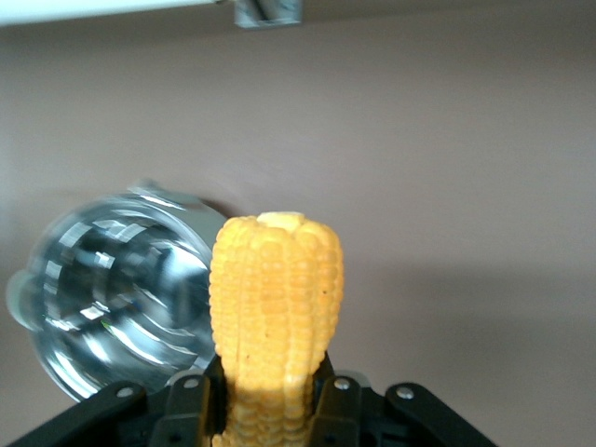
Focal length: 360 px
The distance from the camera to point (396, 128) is 0.457m.
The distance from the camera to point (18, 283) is 0.419m.
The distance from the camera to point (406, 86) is 0.453m.
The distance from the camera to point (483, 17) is 0.434m.
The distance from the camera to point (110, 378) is 0.436m.
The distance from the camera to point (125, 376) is 0.444m.
